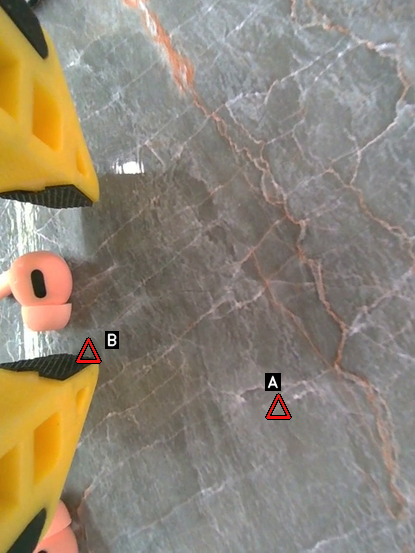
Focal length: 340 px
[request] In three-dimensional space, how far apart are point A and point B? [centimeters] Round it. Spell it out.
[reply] five centimetres
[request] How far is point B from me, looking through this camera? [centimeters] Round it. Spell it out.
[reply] nine centimetres
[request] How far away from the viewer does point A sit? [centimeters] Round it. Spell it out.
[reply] eight centimetres
